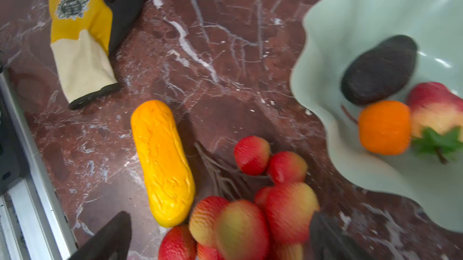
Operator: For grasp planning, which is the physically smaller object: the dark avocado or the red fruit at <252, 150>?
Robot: The red fruit.
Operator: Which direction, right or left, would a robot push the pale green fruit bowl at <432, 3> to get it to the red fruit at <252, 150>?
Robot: Left.
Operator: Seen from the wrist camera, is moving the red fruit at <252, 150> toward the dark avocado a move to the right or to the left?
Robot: Right.
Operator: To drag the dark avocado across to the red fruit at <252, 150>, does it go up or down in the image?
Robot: Down.
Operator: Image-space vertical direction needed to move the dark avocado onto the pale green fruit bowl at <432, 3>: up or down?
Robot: Up.
